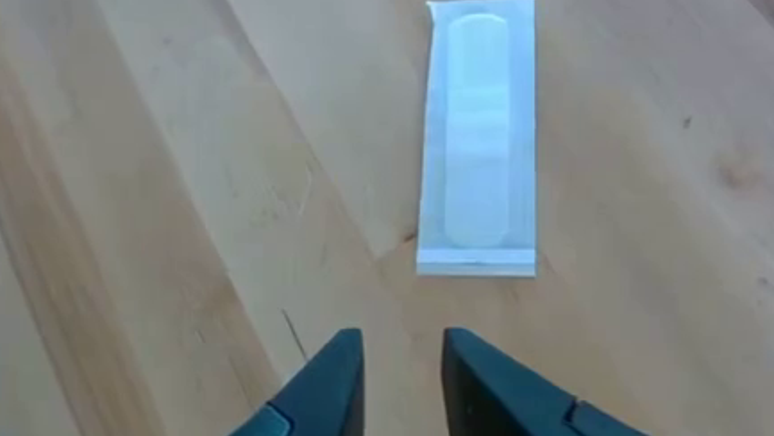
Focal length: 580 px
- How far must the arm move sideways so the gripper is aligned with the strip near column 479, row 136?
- Right by 0.026 m
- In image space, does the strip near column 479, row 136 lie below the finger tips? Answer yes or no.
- No
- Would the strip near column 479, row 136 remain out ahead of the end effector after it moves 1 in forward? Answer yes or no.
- Yes
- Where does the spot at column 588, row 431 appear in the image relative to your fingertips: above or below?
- Below
